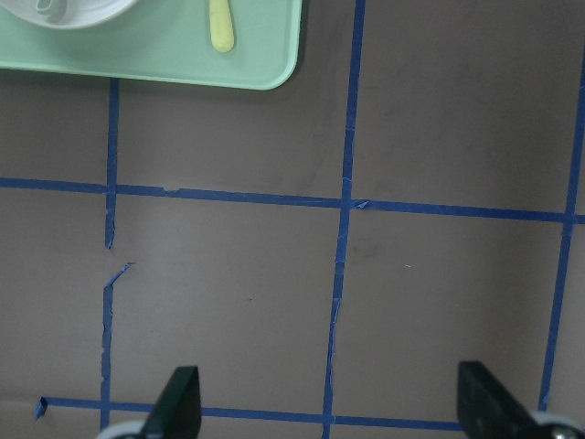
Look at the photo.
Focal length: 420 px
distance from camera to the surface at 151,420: 0.112 m
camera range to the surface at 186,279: 0.448 m
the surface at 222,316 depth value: 0.453 m
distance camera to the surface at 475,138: 0.435 m
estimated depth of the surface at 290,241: 0.445 m
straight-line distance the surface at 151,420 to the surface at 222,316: 0.347 m
